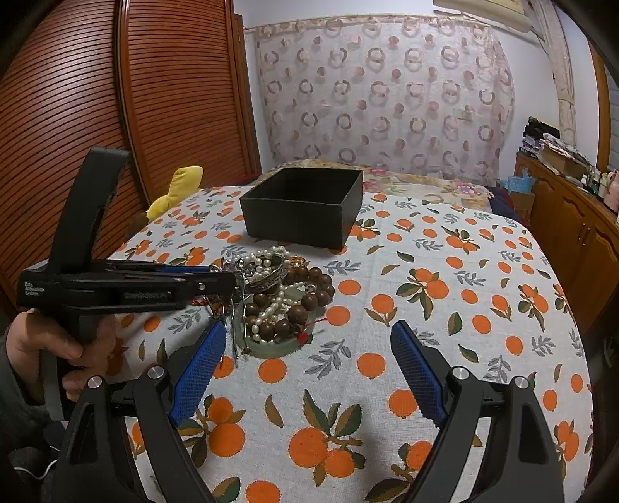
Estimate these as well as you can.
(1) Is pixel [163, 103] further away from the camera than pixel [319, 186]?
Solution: Yes.
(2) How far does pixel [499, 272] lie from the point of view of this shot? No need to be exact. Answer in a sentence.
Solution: Along the camera's viewing axis, pixel [499, 272] is 0.21 m out.
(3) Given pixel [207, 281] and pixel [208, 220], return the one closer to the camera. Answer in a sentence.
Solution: In the depth comparison of pixel [207, 281] and pixel [208, 220], the closer one is pixel [207, 281].
